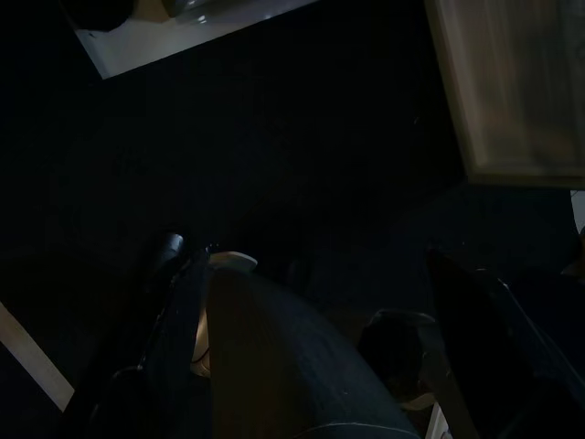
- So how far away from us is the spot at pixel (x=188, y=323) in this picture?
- 84 mm
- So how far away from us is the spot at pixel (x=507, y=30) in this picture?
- 676 mm
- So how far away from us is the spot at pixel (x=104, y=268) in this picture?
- 555 mm
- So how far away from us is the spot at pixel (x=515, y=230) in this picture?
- 906 mm
